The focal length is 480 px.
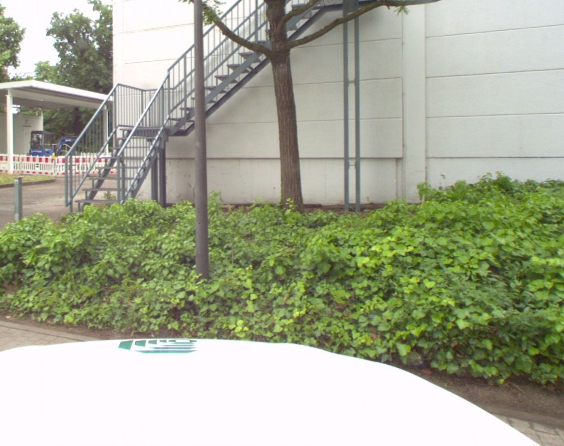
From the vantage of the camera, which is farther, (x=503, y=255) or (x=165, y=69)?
(x=165, y=69)

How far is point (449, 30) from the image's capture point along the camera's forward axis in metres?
9.84

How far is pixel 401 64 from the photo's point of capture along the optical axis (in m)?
9.93

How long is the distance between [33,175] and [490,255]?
67.3ft

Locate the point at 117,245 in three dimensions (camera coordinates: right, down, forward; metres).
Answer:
(-1.65, 0.24, 4.71)

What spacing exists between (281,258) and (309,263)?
0.28 metres

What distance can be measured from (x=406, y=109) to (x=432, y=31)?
1516mm

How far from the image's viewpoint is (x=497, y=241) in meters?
4.07

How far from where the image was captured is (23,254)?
4657 millimetres

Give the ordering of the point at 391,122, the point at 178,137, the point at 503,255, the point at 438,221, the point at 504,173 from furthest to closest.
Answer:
the point at 178,137
the point at 391,122
the point at 504,173
the point at 438,221
the point at 503,255

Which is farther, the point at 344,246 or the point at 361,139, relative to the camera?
the point at 361,139

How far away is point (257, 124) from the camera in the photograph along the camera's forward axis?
34.2ft

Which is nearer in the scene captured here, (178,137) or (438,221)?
(438,221)

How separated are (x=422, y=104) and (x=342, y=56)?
1732mm

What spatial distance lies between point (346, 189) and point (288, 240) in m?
5.32

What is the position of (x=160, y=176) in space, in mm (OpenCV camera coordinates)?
(-2605, -944, 10171)

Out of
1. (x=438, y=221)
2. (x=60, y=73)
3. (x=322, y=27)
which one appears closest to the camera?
(x=438, y=221)

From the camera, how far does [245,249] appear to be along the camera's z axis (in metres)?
4.80

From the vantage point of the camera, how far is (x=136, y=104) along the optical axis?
1069 cm

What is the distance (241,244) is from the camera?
520 centimetres

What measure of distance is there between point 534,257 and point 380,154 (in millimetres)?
6479

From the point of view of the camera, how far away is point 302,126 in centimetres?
1029

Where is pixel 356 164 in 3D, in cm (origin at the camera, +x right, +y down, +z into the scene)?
(128, -108, 950)
